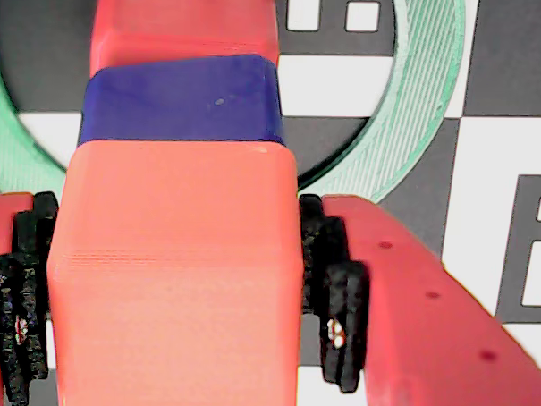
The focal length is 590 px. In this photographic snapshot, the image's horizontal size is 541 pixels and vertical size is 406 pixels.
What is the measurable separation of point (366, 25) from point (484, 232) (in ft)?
0.160

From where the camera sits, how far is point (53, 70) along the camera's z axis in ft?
0.338

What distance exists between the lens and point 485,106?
106mm

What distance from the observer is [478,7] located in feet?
0.322

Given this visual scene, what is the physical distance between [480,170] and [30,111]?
85 mm

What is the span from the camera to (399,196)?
0.371 ft

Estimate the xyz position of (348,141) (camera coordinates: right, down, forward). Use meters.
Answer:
(0.014, -0.011, 0.109)

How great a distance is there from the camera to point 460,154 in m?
0.110

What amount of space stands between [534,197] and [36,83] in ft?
0.320

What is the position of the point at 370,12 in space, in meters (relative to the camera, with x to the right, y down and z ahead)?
(0.017, -0.033, 0.098)

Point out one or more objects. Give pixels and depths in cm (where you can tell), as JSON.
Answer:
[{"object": "orange cube", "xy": [175, 278]}, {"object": "blue cube", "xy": [181, 98]}, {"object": "green circle", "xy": [418, 125], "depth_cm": 10.7}, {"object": "red cube", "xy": [184, 29]}]

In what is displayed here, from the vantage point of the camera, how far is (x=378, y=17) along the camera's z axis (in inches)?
3.89

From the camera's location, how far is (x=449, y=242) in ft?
0.386

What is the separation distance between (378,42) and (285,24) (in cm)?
1.6

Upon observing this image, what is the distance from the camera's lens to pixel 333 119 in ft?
0.350
